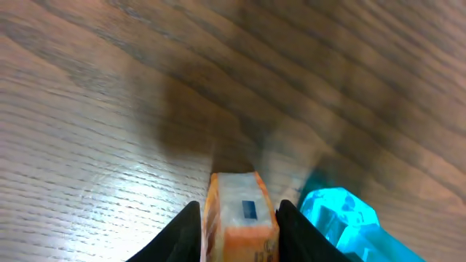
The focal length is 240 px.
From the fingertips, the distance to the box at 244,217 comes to 2.0 cm.
